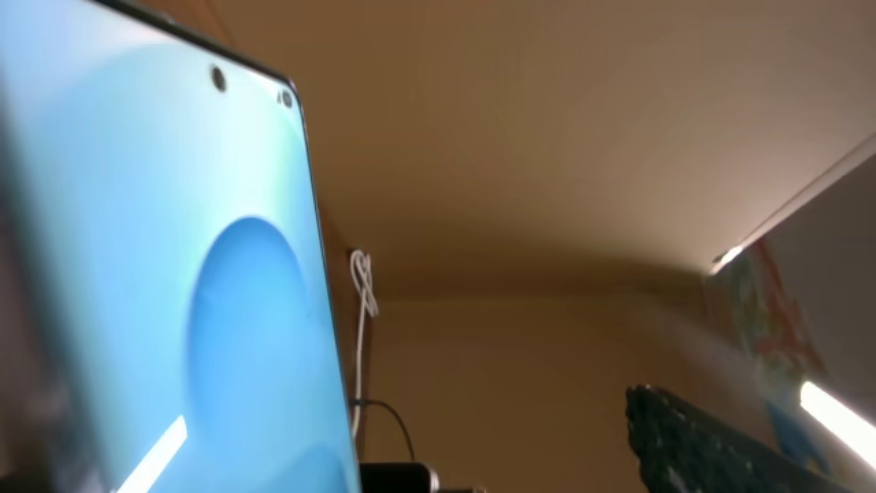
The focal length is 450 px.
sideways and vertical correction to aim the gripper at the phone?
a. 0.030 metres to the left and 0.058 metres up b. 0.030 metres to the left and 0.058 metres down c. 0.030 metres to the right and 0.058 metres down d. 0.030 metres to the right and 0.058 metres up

a. 0.030 metres to the left and 0.058 metres up

